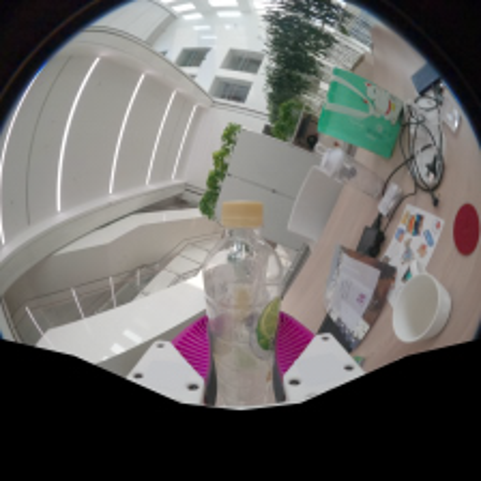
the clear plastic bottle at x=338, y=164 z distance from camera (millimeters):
404
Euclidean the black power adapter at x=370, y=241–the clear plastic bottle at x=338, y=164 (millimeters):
213
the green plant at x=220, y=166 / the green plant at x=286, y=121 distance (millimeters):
1305
